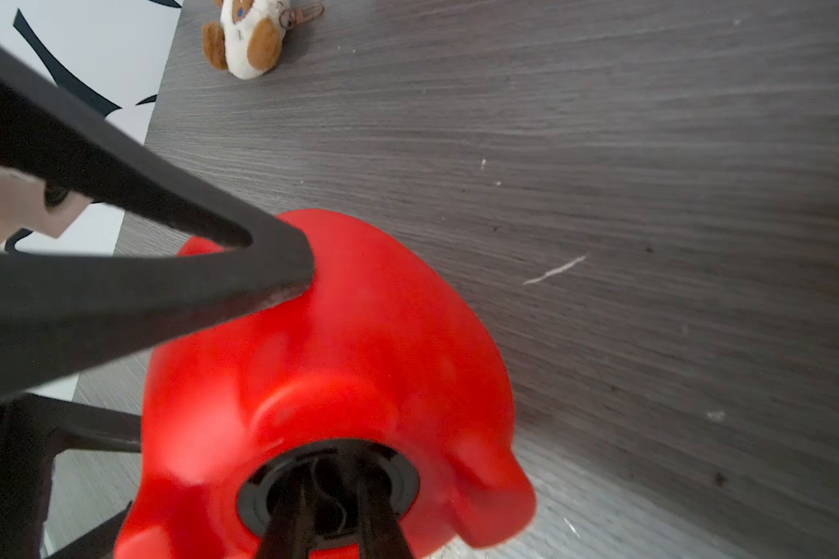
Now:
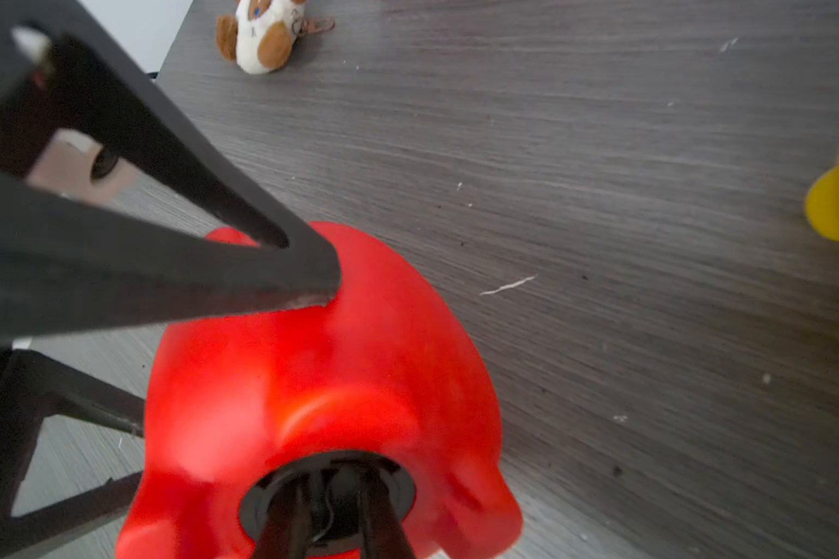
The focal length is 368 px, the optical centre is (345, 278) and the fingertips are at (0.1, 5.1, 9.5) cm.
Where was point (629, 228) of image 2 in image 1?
[701, 184]
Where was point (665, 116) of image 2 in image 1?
[732, 38]
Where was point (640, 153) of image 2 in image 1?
[703, 89]
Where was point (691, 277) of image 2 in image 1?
[794, 234]
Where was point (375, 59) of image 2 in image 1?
[371, 38]
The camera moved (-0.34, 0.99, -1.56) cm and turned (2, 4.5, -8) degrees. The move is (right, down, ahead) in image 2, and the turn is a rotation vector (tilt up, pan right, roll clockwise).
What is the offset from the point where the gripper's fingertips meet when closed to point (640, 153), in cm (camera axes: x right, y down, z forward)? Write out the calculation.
Match in image 1: (703, 89)
Lens distortion: small
With the camera's turn undone = (703, 89) rotated by (-2, -4.5, 8) degrees = (666, 162)
Shift in x = 666 − 640 = 26 px
Pixels from centre = 666 − 345 = 321 px
Depth = (focal length × move right − pixels from centre × move ahead) ÷ shift = (368 × (-0.34) − 321 × (-1.56)) ÷ 26 = (-125.12 − (-500.76)) ÷ 26 = 375.64 ÷ 26 = 14.4 cm
Right of the camera ≈ 11.6 cm
Down from the camera ≈ -4.6 cm
Offset = (right, down, depth) − fingertips = (11.6, -4.6, 14.4) − (0.1, 5.1, 9.5) = (11.5, -9.7, 4.9) cm
Between the fingers? no
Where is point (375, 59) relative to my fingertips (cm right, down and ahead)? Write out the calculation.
Match in image 1: (371, 38)
Lens distortion: small
With the camera's turn undone = (371, 38) rotated by (-2, -4.5, 8) degrees = (373, 61)
Shift in x = 373 − 375 = -2 px, too small to triangulate
Depth ≈ 25.0 cm
Right of the camera ≈ 2.0 cm
Down from the camera ≈ -13.9 cm
Offset = (right, down, depth) − fingertips = (2.0, -13.9, 25.0) − (0.1, 5.1, 9.5) = (1.9, -19.0, 15.5) cm
Between the fingers? no
